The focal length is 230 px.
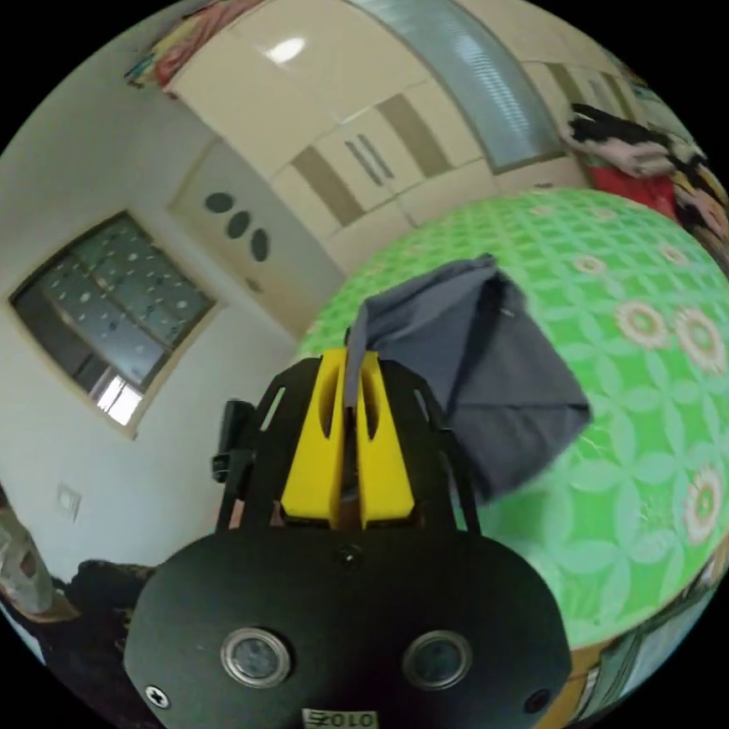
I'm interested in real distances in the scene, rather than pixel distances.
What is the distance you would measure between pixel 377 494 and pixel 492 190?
1.424m

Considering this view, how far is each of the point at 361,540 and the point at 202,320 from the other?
2.504m

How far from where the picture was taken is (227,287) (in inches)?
86.86

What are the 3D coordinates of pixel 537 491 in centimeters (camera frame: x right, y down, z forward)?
(18.9, 13.1, 19.0)

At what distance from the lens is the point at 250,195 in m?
1.611

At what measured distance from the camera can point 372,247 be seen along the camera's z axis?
4.033 ft

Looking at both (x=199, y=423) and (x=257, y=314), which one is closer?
(x=199, y=423)

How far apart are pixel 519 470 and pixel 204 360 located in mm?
2296

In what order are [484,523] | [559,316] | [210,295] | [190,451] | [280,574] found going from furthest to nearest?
[210,295]
[190,451]
[559,316]
[484,523]
[280,574]

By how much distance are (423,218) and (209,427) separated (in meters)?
2.131

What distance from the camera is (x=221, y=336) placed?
6.692ft

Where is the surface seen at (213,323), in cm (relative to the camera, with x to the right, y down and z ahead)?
(-147.9, -42.8, 201.5)

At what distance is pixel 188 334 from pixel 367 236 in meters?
1.791

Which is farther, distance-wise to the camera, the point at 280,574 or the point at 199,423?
the point at 199,423

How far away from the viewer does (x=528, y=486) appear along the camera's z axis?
19.9 centimetres

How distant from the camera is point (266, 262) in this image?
2080mm

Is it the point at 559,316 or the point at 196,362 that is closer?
the point at 559,316

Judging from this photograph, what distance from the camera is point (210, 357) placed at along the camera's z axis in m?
1.883

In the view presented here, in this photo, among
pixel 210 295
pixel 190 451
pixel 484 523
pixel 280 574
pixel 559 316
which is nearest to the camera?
pixel 280 574

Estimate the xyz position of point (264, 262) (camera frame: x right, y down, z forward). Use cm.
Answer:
(-96.8, -102.0, 207.7)

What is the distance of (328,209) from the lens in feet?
3.601

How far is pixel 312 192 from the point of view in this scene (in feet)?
3.385

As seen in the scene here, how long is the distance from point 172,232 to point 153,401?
1732 millimetres
